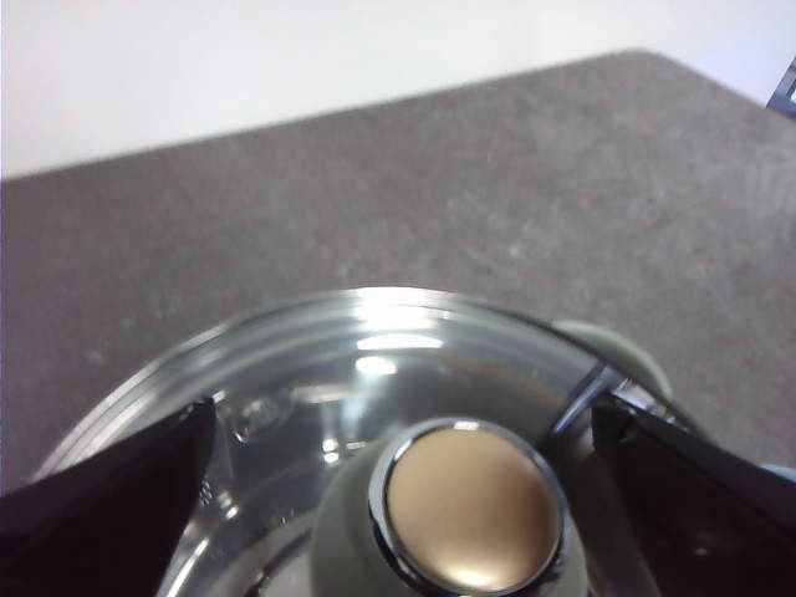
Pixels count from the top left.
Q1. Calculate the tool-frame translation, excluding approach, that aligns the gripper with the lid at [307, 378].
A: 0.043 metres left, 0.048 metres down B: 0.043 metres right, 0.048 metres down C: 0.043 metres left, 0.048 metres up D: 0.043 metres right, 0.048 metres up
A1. A

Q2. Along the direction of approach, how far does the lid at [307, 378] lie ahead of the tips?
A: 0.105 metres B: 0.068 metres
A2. A

